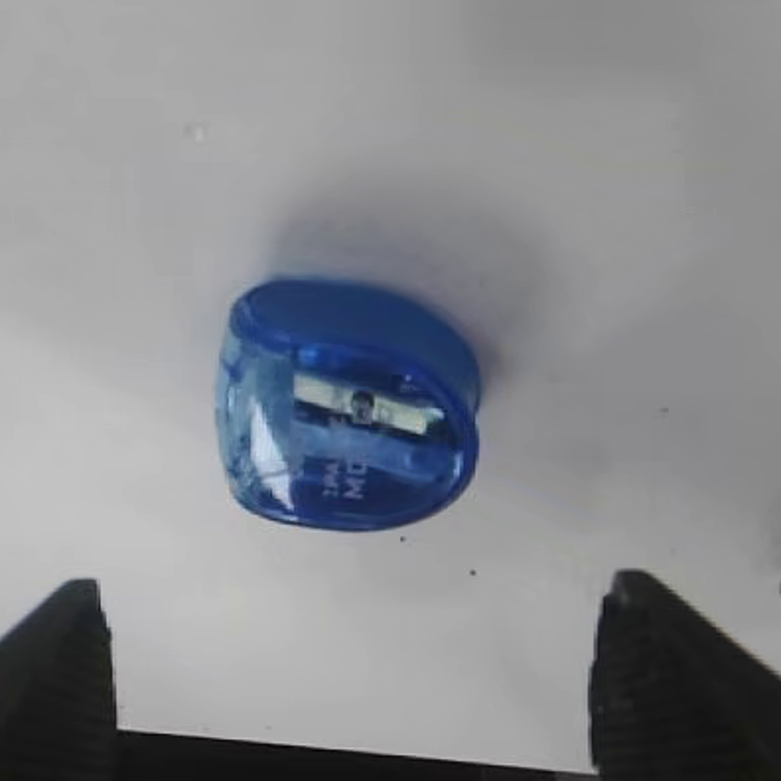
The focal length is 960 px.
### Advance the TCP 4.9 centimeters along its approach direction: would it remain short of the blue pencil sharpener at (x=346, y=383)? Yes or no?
No.

